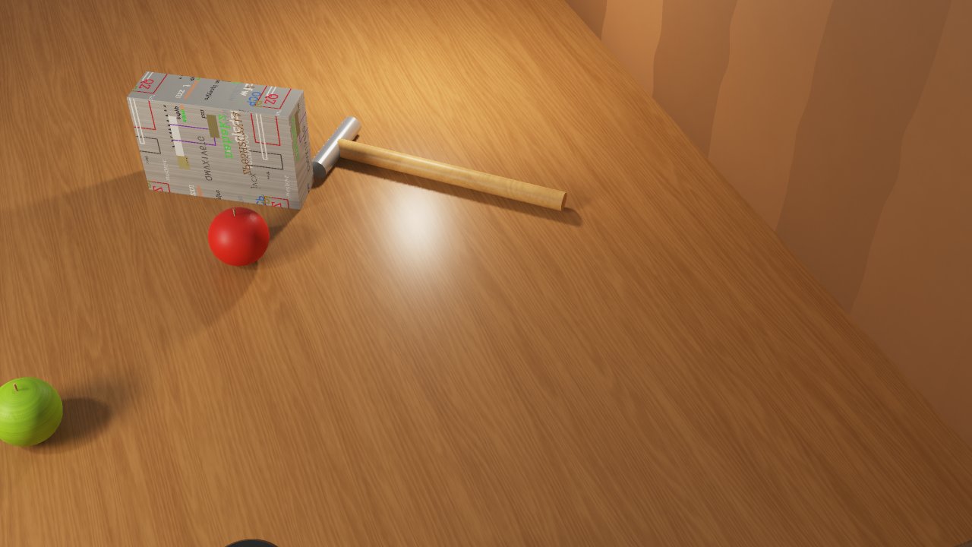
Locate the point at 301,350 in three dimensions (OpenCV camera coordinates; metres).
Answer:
(-0.209, 0.087, 1.270)

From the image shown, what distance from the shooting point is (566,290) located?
53.04 inches

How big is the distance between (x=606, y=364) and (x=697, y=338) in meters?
0.116

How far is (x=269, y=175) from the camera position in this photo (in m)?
1.420

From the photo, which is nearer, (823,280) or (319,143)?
(823,280)

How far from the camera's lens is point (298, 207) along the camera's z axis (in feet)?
4.748

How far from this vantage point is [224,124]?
137.8 cm

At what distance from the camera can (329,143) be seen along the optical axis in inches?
59.57

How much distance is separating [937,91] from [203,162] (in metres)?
0.867

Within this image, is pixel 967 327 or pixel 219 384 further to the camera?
pixel 219 384

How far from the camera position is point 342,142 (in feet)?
4.975

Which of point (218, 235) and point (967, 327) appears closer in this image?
point (967, 327)

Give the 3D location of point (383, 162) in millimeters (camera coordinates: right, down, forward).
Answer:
(-138, -149, 1500)

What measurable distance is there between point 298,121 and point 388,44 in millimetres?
399

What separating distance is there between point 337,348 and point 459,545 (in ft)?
0.971

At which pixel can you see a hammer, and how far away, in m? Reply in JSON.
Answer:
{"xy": [427, 169], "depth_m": 1.483}

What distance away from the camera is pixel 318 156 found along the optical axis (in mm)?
1491

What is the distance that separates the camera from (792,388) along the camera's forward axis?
1.238 metres
